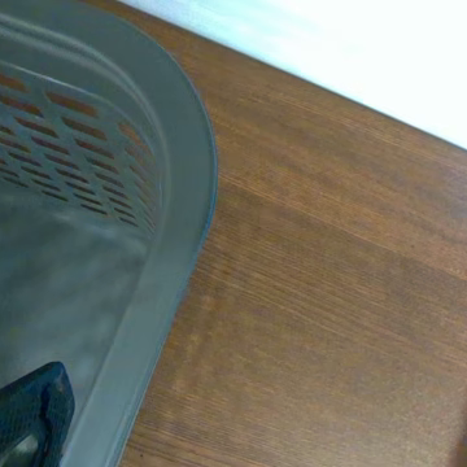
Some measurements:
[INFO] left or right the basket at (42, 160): left
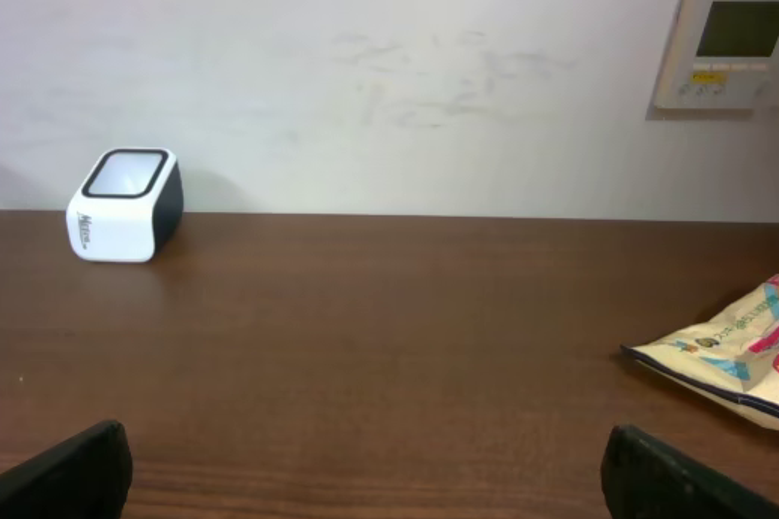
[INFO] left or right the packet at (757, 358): right
